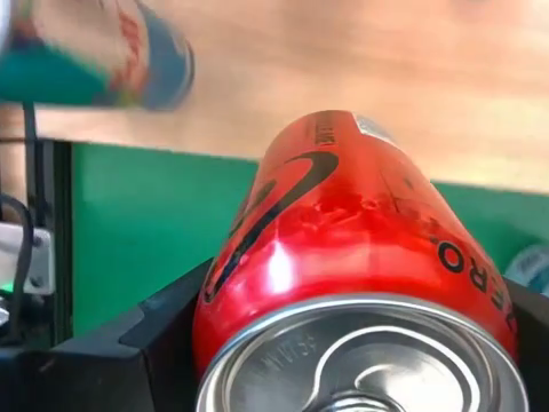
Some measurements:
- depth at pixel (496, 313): 0.058 meters
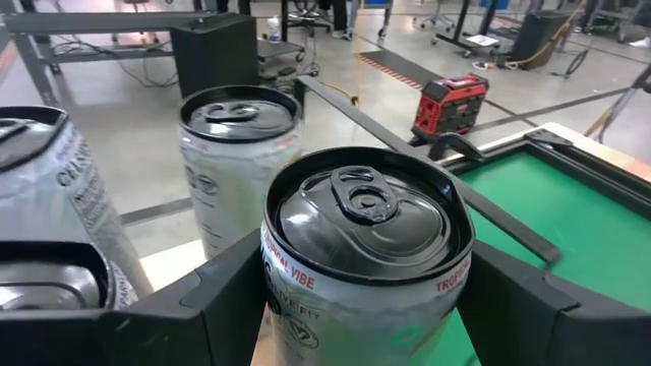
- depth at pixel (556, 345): 0.060 meters
